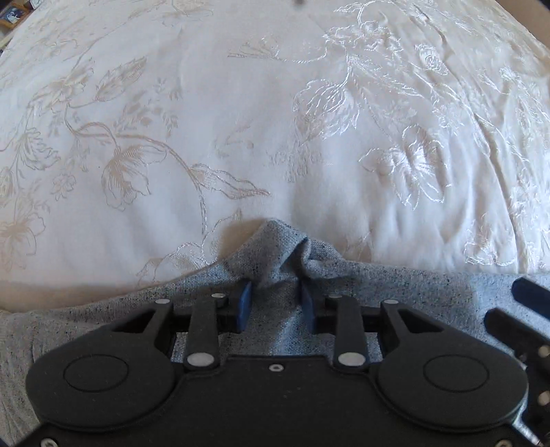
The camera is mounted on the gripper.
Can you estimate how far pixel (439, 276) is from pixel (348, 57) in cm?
20.2 cm

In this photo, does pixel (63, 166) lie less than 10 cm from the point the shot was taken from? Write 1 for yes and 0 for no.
0

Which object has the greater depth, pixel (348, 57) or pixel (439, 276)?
Pixel (348, 57)

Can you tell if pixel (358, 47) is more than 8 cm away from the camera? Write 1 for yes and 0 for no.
1

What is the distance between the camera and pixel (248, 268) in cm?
13.8 cm

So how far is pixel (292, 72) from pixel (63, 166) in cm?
21.0 cm

